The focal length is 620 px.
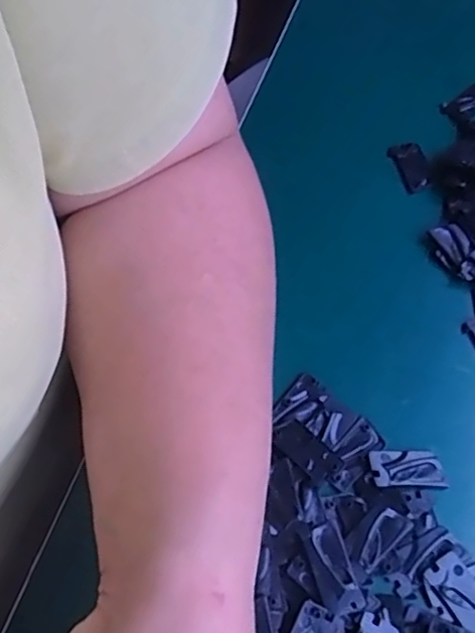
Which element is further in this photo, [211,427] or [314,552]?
[314,552]

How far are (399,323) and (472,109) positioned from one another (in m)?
0.158

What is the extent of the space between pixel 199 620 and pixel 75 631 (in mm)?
56

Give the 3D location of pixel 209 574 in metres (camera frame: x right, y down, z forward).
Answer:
(-0.008, 0.070, 0.168)

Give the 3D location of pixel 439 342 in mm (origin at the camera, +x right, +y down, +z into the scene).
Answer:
(99, 13, 316)

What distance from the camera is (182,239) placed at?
0.235 meters

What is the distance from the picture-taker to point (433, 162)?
368mm

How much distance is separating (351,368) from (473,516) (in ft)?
0.271

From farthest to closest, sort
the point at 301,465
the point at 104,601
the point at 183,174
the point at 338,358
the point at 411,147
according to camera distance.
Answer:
the point at 411,147 > the point at 338,358 > the point at 301,465 > the point at 183,174 > the point at 104,601

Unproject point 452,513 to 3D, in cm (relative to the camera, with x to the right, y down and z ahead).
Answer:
(9.3, 8.6, 27.7)

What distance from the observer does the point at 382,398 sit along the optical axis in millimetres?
300

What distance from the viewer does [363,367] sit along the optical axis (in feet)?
1.004

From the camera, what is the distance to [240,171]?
27.1 centimetres

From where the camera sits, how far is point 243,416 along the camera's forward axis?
0.663 feet

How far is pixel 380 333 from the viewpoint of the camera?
31.5 cm

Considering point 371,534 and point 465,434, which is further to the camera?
point 465,434

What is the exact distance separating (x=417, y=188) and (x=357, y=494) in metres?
0.182

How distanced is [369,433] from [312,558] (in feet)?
0.210

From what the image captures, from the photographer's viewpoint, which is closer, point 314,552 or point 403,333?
point 314,552

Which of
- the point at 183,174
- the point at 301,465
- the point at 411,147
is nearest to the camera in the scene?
the point at 183,174

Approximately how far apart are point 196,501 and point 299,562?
0.100m

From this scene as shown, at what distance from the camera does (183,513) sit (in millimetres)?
177

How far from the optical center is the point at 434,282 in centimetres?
33.3
